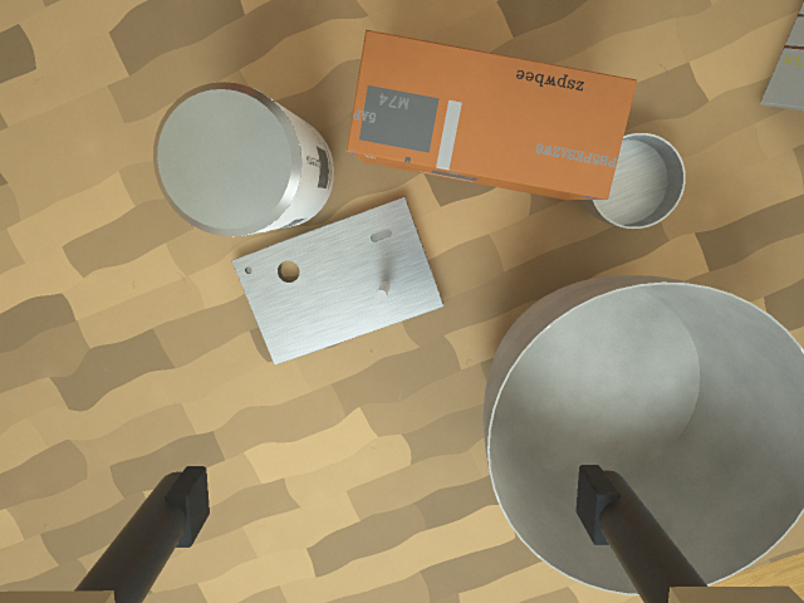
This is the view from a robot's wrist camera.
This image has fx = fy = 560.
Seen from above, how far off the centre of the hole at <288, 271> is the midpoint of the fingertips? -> 9 centimetres.
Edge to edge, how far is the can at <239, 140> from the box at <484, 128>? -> 2 centimetres.
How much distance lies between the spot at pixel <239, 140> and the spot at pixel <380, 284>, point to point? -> 14 centimetres.
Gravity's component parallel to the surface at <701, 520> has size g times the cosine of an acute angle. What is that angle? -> 6°.
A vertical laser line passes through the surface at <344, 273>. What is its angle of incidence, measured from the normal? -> 0°.
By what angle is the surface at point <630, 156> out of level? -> 0°.
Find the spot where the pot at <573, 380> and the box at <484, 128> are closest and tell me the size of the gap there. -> 4 centimetres.
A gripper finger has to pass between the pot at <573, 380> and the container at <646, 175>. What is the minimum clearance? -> 3 centimetres.
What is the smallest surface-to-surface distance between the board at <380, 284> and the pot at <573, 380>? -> 4 centimetres.
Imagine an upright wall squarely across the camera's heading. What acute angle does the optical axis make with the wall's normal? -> 80°.
